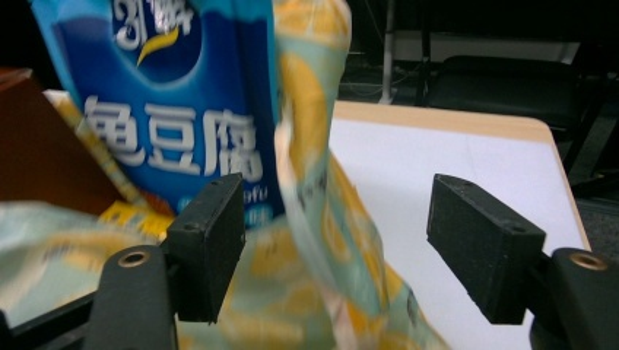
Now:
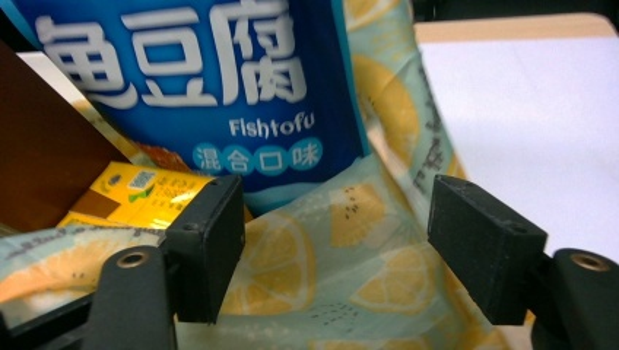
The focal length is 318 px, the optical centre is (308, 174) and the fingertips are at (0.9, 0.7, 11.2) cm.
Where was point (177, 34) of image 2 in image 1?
[180, 123]
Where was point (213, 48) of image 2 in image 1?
[203, 137]
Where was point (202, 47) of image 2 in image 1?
[195, 134]
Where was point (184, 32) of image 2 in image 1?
[185, 123]
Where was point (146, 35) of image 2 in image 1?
[159, 120]
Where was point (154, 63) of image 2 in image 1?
[160, 139]
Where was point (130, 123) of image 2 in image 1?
[135, 176]
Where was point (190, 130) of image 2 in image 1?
[178, 187]
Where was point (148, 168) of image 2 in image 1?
[142, 210]
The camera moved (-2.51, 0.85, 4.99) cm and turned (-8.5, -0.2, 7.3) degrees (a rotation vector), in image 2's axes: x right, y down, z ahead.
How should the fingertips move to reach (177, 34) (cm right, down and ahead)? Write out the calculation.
Match in image 1: (180, 123)
Lens distortion: small
Without the rotation = (180, 123) rotated by (8.5, 0.2, -7.3) degrees = (169, 91)
Disparity in y = 91 − 34 = 57 px
Pixels from centre = 91 − 174 = -83 px
Depth = (focal length × move down − pixels from centre × move ahead) / disparity = (318 × 0.85 − (-83) × 4.99) / 57 = (270.3 − (-414.17)) / 57 = 684.47 / 57 = 12.0 cm
Right of the camera = (x − centre x) × depth / focal length = (177 − 308) × 12.0 / 318 = -4.9 cm
Down from the camera = (y − centre y) × depth / focal length = (34 − 174) × 12.0 / 318 = -5.3 cm
From the fingertips = (right, down, depth) − fingertips = (-4.9, -5.3, 12.0) − (0.9, 0.7, 11.2) = (-5.8, -6.0, 0.8) cm
If I closed now, would that point be between the fingertips? no
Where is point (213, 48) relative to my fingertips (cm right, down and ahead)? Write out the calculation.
Match in image 1: (203, 137)
Lens distortion: small
Without the rotation = (203, 137) rotated by (8.5, 0.2, -7.3) degrees = (195, 102)
Disparity in y = 102 − 48 = 54 px
Pixels from centre = 102 − 174 = -72 px
Depth = (focal length × move down − pixels from centre × move ahead) / disparity = (318 × 0.85 − (-72) × 4.99) / 54 = (270.3 − (-359.28)) / 54 = 629.58 / 54 = 11.7 cm
Right of the camera = (x − centre x) × depth / focal length = (213 − 308) × 11.7 / 318 = -3.5 cm
Down from the camera = (y − centre y) × depth / focal length = (48 − 174) × 11.7 / 318 = -4.6 cm
From the fingertips = (right, down, depth) − fingertips = (-3.5, -4.6, 11.7) − (0.9, 0.7, 11.2) = (-4.4, -5.3, 0.5) cm
If I closed now, would that point be between the fingertips? no
